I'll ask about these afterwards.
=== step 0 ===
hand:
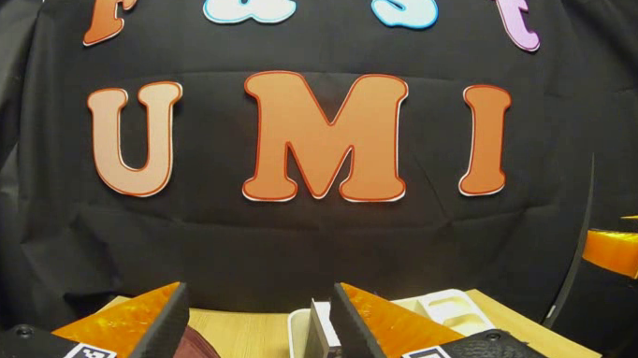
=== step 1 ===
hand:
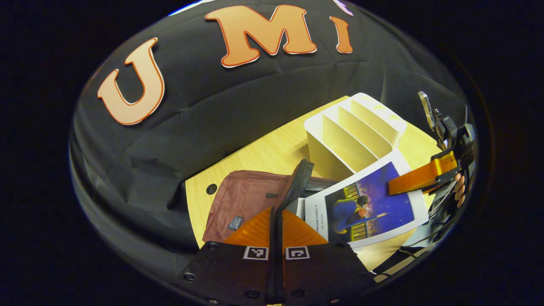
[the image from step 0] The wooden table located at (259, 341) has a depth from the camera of 0.640 metres.
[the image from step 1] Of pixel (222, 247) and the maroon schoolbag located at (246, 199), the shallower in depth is pixel (222, 247).
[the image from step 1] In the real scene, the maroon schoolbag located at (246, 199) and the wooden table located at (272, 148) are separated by 0.301 metres, point to point.
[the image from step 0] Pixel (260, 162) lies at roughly 0.647 metres from the camera.
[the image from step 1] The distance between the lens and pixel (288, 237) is 0.084 metres.
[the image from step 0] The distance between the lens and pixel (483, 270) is 0.823 metres.
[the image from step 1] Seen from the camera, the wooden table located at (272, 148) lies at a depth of 0.595 metres.
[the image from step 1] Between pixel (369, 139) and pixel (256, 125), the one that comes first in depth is pixel (369, 139).
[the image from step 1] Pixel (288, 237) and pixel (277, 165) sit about 0.450 metres from each other.
